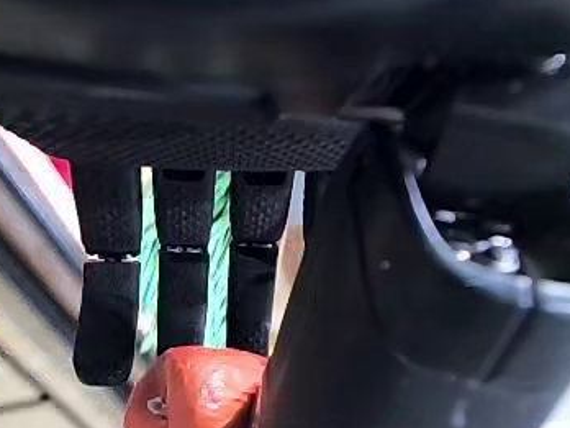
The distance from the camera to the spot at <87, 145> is 8.5 cm.
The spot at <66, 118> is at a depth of 6.6 cm.
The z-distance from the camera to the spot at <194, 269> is 15.1 cm.
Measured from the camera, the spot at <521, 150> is 5.6 cm away.
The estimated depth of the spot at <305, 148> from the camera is 8.7 cm.
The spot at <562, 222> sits 6.0 cm from the camera.
